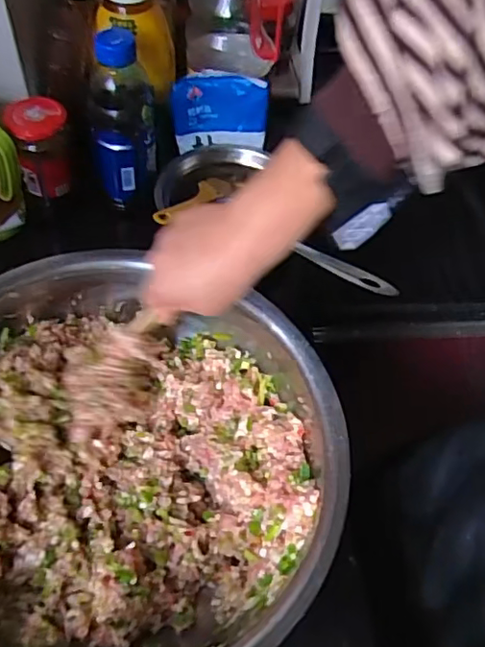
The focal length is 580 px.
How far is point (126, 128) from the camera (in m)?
0.603
